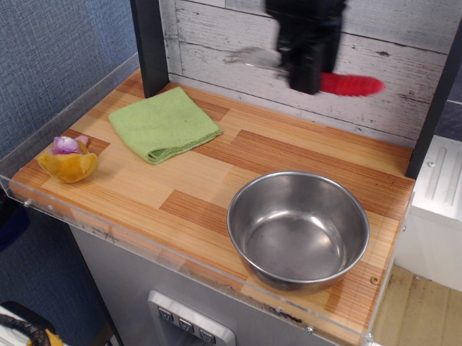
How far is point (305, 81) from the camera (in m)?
0.353
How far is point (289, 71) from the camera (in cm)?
31.0
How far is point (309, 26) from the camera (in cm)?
30.8
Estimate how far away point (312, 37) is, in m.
0.330
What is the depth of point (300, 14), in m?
0.313
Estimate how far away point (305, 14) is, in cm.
31.2
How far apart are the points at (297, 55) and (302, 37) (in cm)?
1.9
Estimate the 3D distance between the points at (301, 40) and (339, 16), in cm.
5.8
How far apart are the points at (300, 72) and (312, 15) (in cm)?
5.1
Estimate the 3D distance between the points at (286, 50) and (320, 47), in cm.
3.8
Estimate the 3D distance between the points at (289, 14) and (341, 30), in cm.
5.2
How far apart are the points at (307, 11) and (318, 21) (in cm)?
1.1
